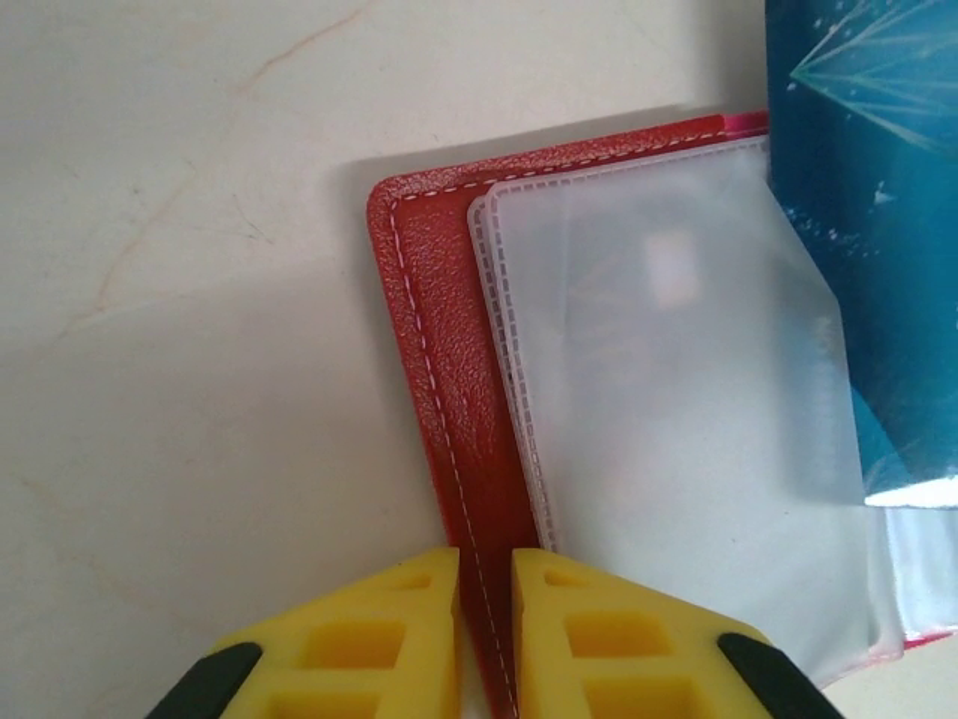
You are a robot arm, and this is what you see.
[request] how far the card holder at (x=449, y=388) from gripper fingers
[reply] about 31 mm
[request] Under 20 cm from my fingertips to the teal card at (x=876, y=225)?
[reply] yes
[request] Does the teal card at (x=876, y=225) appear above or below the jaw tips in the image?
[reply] above
